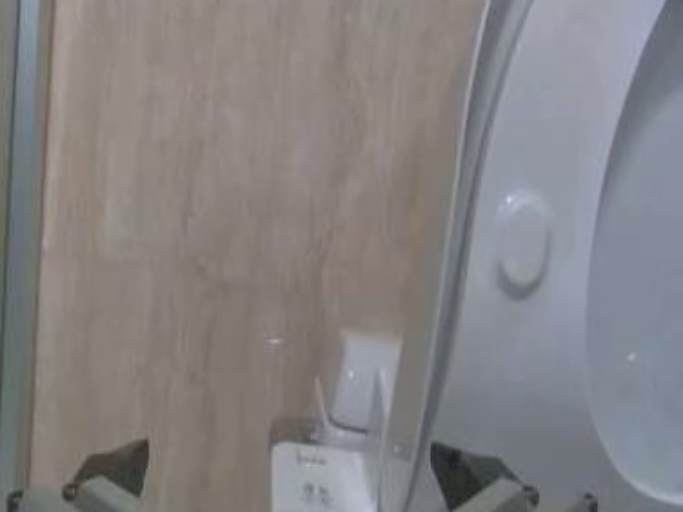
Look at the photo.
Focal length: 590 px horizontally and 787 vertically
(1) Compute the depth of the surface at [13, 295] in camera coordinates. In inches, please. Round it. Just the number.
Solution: 28
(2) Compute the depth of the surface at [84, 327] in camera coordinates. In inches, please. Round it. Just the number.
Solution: 29
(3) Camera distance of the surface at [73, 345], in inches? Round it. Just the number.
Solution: 29
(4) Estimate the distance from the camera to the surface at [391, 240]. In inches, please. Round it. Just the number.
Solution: 32
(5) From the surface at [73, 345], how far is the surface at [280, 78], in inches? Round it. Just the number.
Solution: 15
